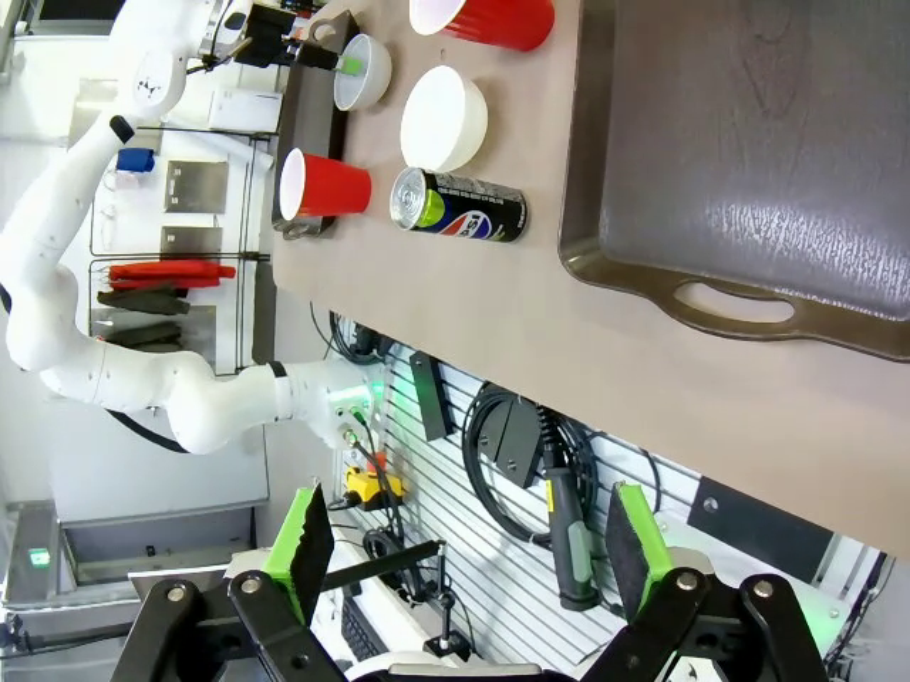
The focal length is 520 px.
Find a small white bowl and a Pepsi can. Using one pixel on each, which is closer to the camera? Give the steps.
Small white bowl: at (444, 121), depth: about 46.2 cm
Pepsi can: at (431, 202), depth: about 38.8 cm
Comparison: 38.8 < 46.2
Answer: Pepsi can
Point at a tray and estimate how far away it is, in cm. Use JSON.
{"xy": [750, 120], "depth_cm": 27.6}
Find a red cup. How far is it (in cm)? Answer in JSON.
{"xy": [317, 188], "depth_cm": 64.8}
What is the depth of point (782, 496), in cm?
27.9
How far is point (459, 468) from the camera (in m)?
0.805
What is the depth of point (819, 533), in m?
0.359
